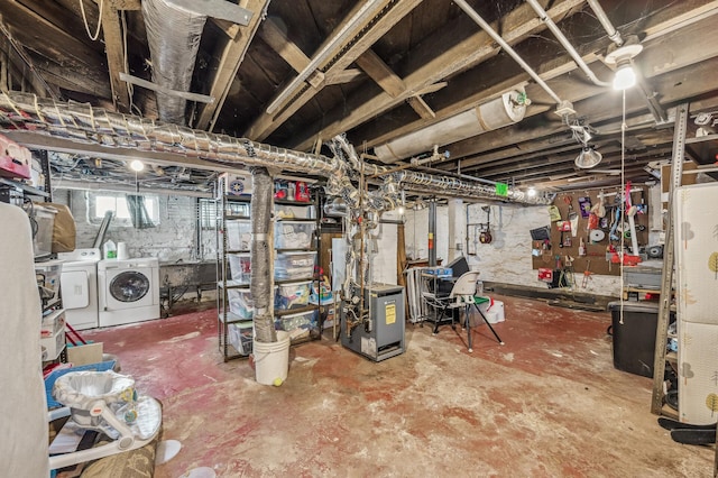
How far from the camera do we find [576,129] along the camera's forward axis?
7.98 feet

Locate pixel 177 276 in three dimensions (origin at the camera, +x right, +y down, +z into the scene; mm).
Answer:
(-3401, 706, 5262)

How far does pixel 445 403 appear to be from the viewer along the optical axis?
235 centimetres

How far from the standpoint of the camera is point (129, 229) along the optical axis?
5.52 meters

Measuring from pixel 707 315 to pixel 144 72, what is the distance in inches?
167

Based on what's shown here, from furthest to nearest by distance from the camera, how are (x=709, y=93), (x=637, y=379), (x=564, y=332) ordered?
(x=564, y=332)
(x=637, y=379)
(x=709, y=93)

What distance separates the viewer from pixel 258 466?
173cm

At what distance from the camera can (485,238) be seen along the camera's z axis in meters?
7.05

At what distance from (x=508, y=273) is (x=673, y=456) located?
17.5ft

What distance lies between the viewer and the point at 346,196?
10.8 ft

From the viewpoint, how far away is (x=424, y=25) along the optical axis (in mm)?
1627

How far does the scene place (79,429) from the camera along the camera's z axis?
1818 mm

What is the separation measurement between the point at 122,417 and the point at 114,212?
5.08 metres

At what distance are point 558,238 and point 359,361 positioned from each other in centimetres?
540

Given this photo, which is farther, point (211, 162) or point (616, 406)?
point (211, 162)

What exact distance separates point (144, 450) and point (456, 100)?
10.2ft

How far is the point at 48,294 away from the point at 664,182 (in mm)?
5456

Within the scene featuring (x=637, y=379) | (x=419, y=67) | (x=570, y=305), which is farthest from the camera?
(x=570, y=305)

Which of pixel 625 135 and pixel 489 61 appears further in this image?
pixel 625 135

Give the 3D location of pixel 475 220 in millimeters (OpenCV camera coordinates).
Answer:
(3062, -488, 7391)

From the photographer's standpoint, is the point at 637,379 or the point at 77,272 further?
the point at 77,272

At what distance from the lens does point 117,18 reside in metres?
1.23

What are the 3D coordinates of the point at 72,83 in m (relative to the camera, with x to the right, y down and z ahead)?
(-2.05, -1.11, 2.00)
